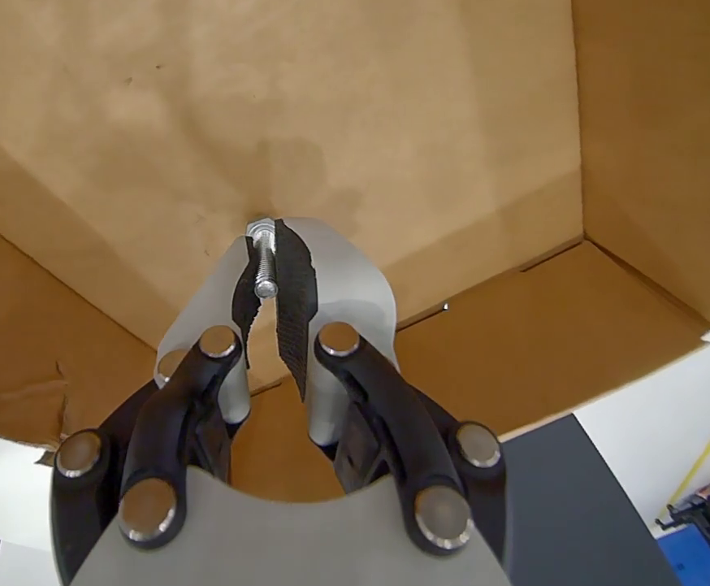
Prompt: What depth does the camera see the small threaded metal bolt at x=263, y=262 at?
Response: 12.3cm

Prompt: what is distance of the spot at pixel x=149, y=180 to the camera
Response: 12.2cm

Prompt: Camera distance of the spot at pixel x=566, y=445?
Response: 76.5cm

